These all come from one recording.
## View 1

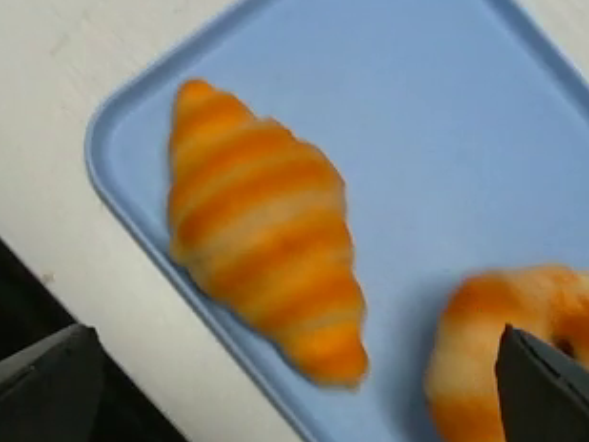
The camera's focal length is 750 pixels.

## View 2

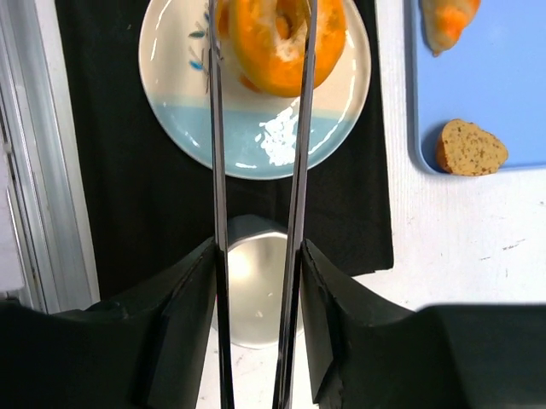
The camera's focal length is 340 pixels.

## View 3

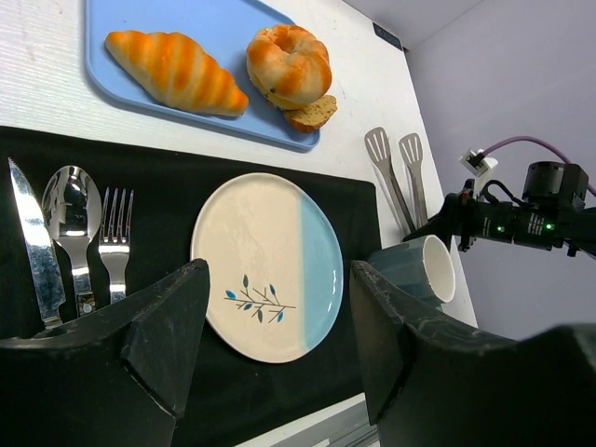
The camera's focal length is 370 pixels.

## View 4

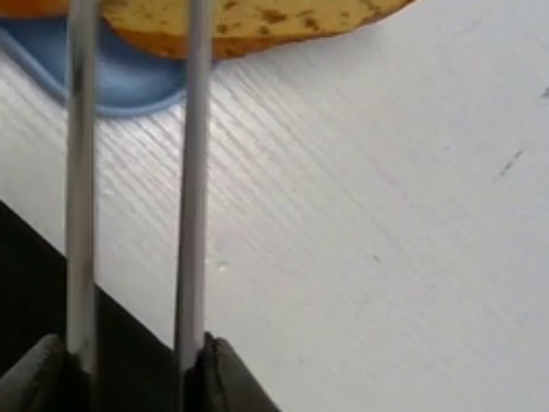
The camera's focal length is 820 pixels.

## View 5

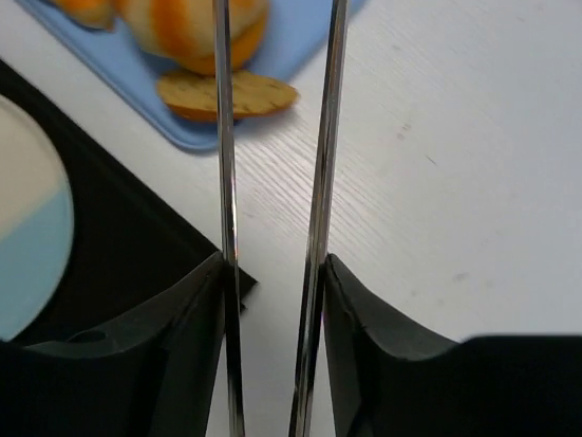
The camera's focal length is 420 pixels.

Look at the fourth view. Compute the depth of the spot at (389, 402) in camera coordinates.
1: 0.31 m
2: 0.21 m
1

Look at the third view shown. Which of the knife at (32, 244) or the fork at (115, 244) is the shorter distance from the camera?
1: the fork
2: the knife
2

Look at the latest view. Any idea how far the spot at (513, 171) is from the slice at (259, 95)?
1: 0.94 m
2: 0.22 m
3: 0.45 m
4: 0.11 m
2

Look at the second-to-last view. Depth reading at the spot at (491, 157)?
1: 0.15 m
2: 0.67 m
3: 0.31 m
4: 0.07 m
3

